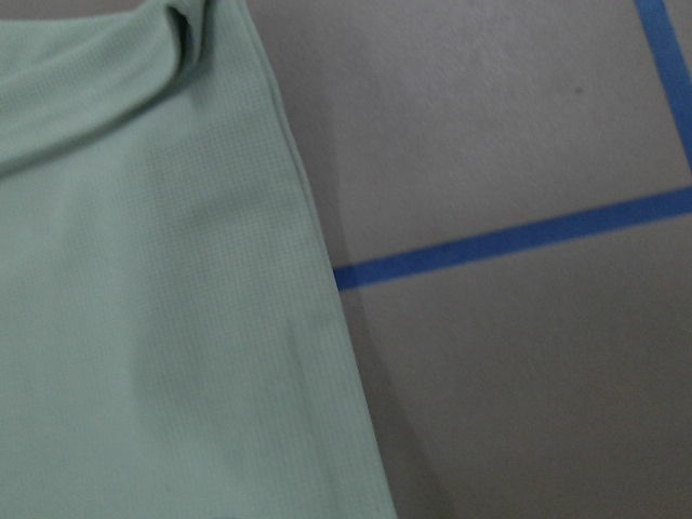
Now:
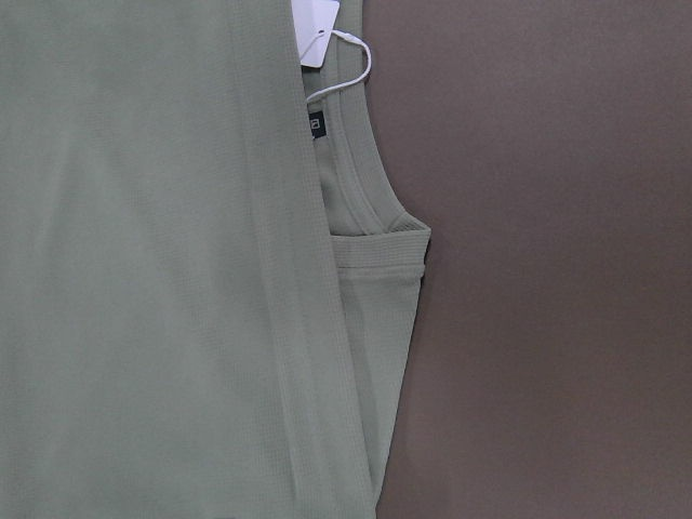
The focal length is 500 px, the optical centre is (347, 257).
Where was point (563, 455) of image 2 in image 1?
out of view
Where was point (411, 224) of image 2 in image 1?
out of view
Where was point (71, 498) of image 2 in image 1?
out of view
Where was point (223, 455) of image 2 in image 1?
out of view
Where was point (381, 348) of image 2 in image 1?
out of view
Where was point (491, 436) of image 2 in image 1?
out of view
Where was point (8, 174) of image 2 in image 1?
out of view
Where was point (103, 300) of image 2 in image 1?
out of view
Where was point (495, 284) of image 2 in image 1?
out of view
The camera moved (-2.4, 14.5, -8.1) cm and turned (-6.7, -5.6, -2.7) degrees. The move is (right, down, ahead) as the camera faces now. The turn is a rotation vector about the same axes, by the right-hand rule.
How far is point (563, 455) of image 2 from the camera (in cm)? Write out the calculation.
Match in image 1: out of view, so can't triangulate
Estimated depth ≈ 25.1 cm
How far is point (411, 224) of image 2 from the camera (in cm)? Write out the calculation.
Match in image 1: out of view, so can't triangulate
Estimated depth ≈ 27.6 cm
